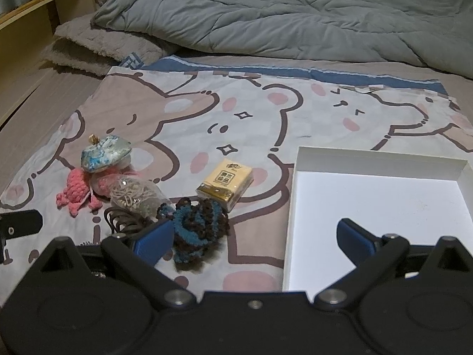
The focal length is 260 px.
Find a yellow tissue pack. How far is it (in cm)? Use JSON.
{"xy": [225, 184], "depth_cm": 36.8}
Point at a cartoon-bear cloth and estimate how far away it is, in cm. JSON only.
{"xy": [251, 108], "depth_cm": 53.7}
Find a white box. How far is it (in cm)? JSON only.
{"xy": [383, 193], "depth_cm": 37.3}
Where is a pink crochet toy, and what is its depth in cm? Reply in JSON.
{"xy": [74, 186], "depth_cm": 35.0}
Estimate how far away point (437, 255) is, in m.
0.066
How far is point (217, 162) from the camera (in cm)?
43.3
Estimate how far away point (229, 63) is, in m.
0.740
